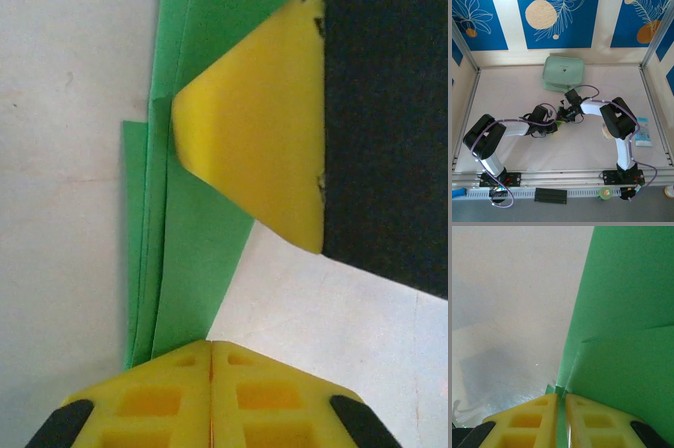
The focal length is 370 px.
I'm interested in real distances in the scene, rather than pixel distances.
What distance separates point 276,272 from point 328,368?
2.18 inches

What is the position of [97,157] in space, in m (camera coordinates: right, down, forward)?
(-0.026, -0.013, 0.073)

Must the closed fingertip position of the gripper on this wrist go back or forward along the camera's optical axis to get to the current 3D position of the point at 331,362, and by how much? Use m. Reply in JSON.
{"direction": "forward", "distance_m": 0.050}

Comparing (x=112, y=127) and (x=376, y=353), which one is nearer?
(x=112, y=127)

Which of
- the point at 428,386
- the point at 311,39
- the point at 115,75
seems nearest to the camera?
the point at 311,39

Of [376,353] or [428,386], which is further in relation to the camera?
[428,386]

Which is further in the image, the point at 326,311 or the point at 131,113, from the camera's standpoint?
the point at 326,311

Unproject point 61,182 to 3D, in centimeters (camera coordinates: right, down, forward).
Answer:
(-3.1, -0.8, 6.9)

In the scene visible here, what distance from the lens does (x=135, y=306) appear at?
8.3 cm

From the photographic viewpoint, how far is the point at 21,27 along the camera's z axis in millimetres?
61

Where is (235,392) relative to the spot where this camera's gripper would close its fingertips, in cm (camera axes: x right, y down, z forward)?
(0.5, -0.4, -2.7)

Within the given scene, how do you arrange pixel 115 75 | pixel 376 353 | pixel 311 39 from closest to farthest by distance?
pixel 311 39, pixel 115 75, pixel 376 353

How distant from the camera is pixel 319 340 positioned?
136 millimetres

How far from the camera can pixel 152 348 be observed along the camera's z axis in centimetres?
8.6

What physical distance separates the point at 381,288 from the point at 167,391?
0.120 m

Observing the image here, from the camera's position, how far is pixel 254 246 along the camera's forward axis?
106 mm

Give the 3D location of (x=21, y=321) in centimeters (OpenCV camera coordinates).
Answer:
(-3.9, 1.9, 6.8)

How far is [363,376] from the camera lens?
163mm

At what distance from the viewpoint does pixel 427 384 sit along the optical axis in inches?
8.55

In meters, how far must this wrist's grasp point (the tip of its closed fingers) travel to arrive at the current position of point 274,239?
0.039

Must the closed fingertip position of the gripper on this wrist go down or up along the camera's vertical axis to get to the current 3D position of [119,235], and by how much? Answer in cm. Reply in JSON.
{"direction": "up", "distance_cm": 3.2}

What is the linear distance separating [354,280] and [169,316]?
0.282ft

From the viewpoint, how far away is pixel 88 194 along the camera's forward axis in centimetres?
7.3

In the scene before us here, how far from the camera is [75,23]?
66mm

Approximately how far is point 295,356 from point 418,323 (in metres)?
0.100

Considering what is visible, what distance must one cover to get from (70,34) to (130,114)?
0.71 inches

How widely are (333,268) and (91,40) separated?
0.105 m
